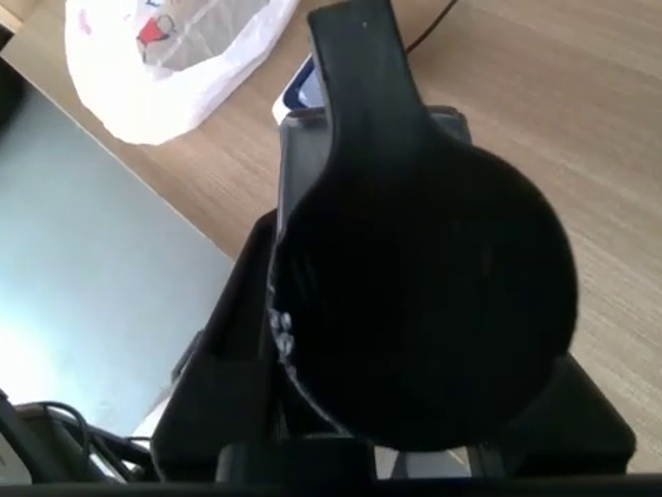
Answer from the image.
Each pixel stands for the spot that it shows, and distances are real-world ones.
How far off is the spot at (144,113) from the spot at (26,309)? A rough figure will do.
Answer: Roughly 139 centimetres in a straight line.
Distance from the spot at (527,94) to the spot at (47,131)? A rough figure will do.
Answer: About 185 centimetres.
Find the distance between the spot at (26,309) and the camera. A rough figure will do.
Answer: Its depth is about 150 centimetres.
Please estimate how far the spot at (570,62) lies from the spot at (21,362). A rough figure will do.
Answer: About 170 centimetres.
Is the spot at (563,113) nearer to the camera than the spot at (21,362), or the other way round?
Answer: The spot at (563,113), by the look of it.
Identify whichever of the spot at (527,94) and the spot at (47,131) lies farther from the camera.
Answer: It's the spot at (47,131).
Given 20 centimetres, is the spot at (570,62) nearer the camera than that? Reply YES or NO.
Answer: NO.
